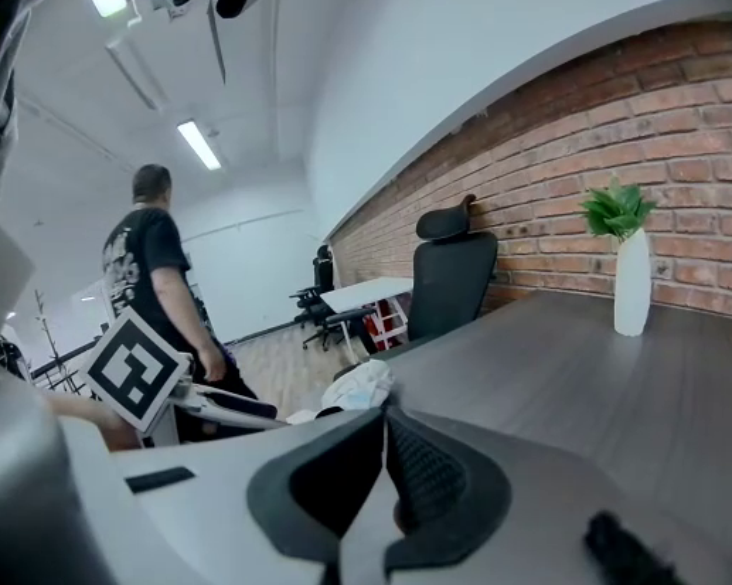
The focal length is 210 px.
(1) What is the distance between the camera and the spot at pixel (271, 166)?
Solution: approximately 3.71 m
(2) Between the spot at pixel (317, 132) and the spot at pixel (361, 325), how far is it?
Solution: approximately 2.57 m
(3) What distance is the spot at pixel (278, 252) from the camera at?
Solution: approximately 3.98 m
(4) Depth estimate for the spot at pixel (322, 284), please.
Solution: approximately 2.71 m
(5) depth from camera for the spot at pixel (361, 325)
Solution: approximately 1.09 m
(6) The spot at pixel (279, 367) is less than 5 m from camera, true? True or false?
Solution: true
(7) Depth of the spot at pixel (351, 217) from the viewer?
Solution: approximately 2.47 m
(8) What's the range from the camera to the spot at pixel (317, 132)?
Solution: approximately 2.34 m
